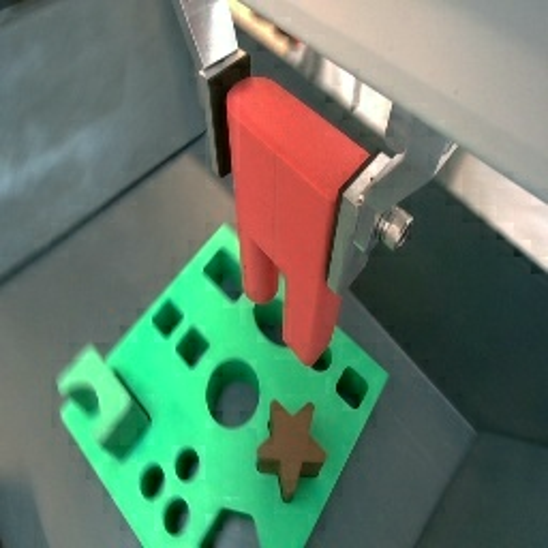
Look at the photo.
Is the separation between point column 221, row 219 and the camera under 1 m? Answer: yes
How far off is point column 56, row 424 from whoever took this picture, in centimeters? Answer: 36.2 cm
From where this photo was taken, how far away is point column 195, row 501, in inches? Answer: 11.3 in
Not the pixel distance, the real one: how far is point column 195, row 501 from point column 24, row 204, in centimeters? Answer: 37.6 cm
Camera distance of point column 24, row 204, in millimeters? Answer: 443 mm
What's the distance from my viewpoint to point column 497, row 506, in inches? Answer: 11.6 in
